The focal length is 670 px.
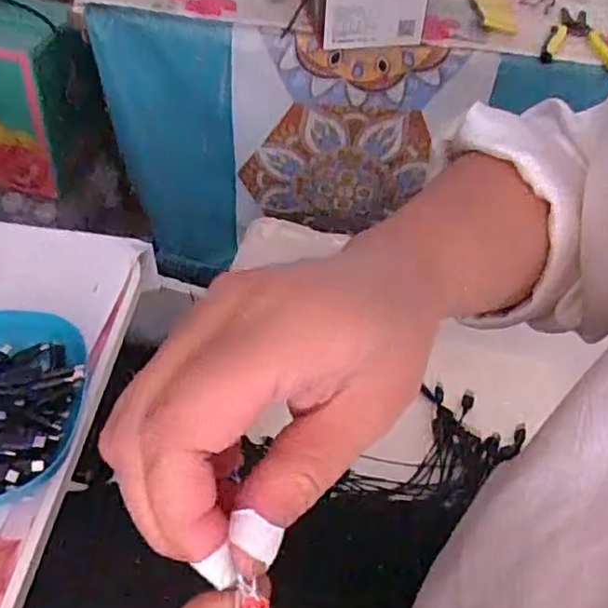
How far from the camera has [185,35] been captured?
0.781 meters

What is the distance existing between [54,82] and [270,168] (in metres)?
0.301

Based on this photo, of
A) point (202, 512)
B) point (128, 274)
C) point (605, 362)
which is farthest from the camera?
point (128, 274)

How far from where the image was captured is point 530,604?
243 mm

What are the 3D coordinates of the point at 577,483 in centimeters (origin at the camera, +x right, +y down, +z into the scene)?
(9.9, 6.5, 24.4)

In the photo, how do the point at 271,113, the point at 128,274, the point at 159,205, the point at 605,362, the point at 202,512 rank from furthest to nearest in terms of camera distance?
the point at 159,205, the point at 271,113, the point at 128,274, the point at 605,362, the point at 202,512

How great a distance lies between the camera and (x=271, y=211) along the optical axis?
3.219 ft

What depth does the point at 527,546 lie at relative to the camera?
0.253 m

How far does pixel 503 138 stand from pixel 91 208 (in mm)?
769

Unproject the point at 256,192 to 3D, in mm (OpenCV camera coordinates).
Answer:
(-69, -161, 958)

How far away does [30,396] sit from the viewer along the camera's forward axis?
0.405 metres

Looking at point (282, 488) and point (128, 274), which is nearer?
point (282, 488)

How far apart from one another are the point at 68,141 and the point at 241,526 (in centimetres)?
84.3

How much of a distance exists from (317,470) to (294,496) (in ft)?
0.034

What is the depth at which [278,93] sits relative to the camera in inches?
32.59

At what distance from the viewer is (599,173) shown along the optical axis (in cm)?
29.7

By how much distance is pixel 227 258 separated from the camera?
1.030 metres

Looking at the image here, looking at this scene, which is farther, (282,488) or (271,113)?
(271,113)

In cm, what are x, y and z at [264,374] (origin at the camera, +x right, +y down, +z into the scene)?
(-1.0, 1.8, 17.1)

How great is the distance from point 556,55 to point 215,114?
0.429 m

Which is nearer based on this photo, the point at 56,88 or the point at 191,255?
the point at 56,88

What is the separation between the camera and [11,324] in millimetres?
446

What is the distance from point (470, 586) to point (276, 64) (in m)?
0.673
